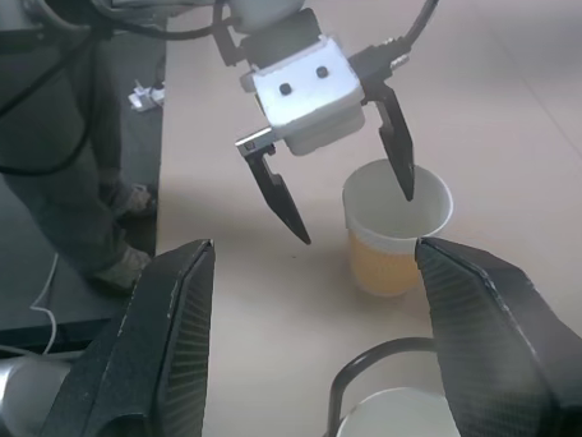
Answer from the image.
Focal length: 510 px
Input: Could you check which is nearer to the camera, point (313, 54) or point (493, 91)?
Output: point (313, 54)
Input: Find the depth of point (402, 307). Report lengths in metres. Digits only.
Output: 0.371
Input: Which is nearer to us in this shot, point (578, 166) or point (322, 84)?
Output: point (322, 84)
Input: I'm wondering how far point (567, 334) is from point (578, 166). Report lengths in metres. Digits only.
Output: 0.455
Input: Let me know the depth of point (567, 334). Report lengths in metres. Digits only.
Output: 0.068
Input: What's the z-distance of point (546, 326) from the camera, in metres? Digits only.
Output: 0.069
